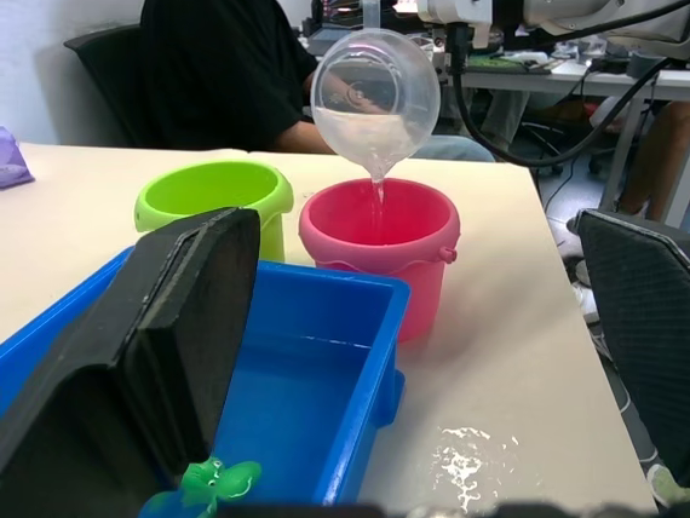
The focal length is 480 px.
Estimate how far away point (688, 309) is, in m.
0.066
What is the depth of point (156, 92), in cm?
87.5
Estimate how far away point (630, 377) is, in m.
0.080
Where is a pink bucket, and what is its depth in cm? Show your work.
Pixel: (351, 232)
Edges: (332, 186), (441, 284)
Apparent size = sqrt((441 - 332)**2 + (284 - 186)**2) = 147 px
True size ~ 11.2 cm
Distance = focal length * true size / apparent size = 480 * 11.2 / 147 = 36.6 cm
